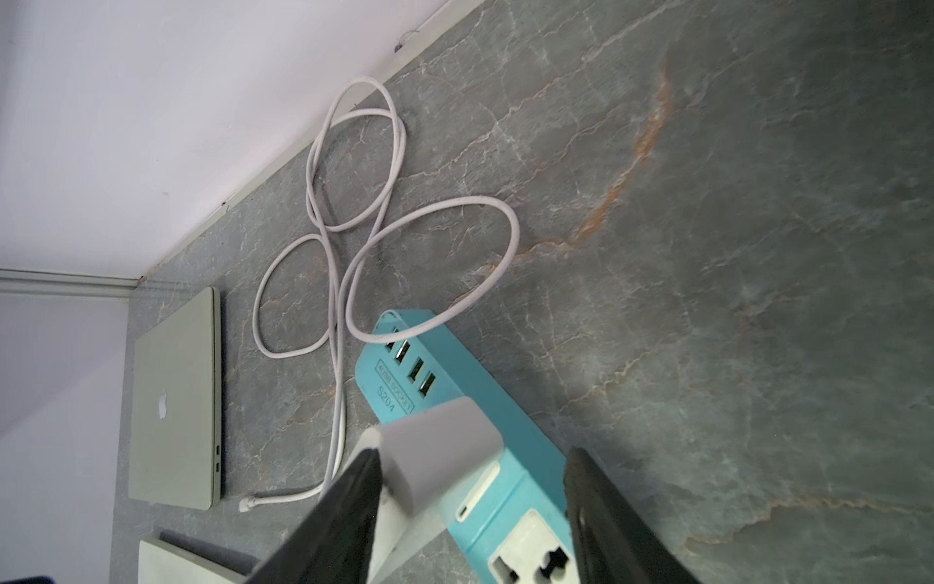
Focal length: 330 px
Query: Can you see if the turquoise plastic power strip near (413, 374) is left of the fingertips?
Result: yep
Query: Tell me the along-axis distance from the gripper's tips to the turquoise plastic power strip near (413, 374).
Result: 2.5 in
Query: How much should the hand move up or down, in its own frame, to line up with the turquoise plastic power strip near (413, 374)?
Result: 0.8 in down
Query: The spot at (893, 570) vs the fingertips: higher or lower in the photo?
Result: lower
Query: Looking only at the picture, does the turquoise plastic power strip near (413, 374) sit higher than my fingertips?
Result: yep
